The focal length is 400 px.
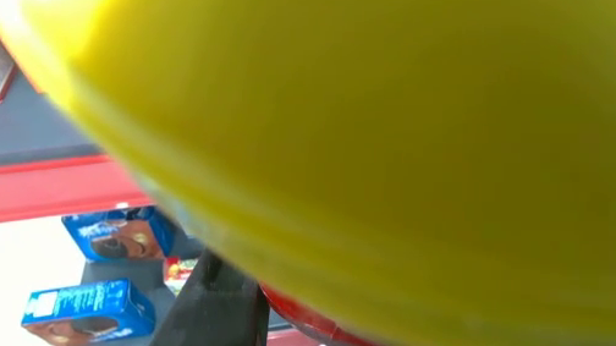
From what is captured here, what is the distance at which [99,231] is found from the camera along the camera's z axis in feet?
1.888

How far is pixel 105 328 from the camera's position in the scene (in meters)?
0.552

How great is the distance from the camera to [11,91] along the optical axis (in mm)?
303

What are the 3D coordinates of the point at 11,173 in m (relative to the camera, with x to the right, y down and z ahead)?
(-0.184, 0.000, 0.255)

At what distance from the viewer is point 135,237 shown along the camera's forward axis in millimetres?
587

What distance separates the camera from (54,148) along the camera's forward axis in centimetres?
26.4

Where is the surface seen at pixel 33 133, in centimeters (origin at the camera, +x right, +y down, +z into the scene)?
(-18.2, -2.6, 27.4)

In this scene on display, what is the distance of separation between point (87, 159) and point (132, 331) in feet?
1.316

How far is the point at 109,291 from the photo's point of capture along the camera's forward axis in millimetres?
538

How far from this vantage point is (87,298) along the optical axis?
533mm

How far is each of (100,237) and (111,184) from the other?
37.0 cm

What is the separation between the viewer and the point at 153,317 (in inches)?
23.23

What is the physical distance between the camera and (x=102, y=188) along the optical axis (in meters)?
0.266

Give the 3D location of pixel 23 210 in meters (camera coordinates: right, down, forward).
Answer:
(-0.186, 0.025, 0.268)
